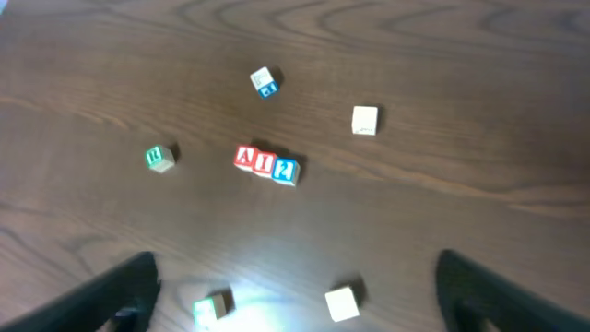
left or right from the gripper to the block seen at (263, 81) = left
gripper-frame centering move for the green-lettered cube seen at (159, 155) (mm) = 207 to the left and 106 down
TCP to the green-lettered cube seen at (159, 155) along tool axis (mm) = 350
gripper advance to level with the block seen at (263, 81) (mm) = 389
